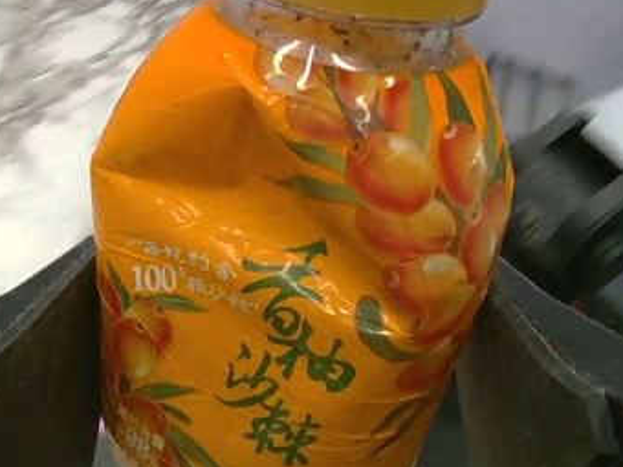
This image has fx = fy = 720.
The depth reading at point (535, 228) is 392 mm.
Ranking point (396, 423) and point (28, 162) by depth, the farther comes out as point (28, 162).
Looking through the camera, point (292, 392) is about 104 mm away.
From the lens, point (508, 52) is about 700 mm away.
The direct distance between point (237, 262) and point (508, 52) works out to 663 mm.
